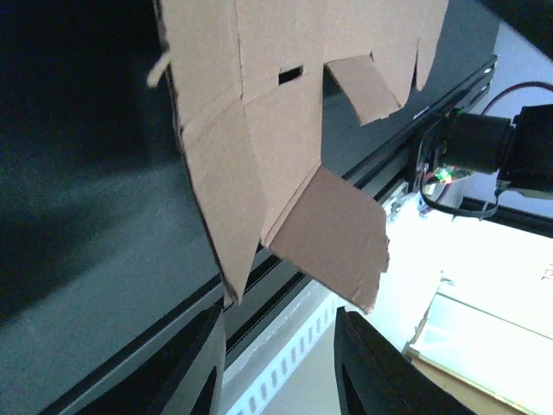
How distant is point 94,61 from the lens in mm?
89

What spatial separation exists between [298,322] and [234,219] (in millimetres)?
177

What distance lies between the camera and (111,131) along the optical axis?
0.321ft

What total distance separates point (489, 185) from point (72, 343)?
766 mm

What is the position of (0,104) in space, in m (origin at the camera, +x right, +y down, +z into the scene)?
(-0.063, -0.024, 0.076)

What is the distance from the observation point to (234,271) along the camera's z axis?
0.260 feet

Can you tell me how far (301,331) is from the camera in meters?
0.246

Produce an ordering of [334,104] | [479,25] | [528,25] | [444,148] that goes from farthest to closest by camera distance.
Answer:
1. [479,25]
2. [444,148]
3. [334,104]
4. [528,25]

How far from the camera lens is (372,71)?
0.656 feet

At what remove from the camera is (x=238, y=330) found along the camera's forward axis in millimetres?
185

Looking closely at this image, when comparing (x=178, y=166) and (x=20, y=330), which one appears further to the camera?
(x=178, y=166)

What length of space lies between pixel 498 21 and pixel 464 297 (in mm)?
2716

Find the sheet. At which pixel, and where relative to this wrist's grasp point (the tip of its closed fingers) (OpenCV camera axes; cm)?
(259, 130), offset (-0.7, -6.2, 2.8)

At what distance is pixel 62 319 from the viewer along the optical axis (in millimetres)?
104

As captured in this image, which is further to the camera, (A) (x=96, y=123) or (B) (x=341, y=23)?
(B) (x=341, y=23)

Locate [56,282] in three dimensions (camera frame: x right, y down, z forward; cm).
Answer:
(-6.5, 2.1, 9.9)

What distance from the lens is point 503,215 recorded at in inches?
26.33

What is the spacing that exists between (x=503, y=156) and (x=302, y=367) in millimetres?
288
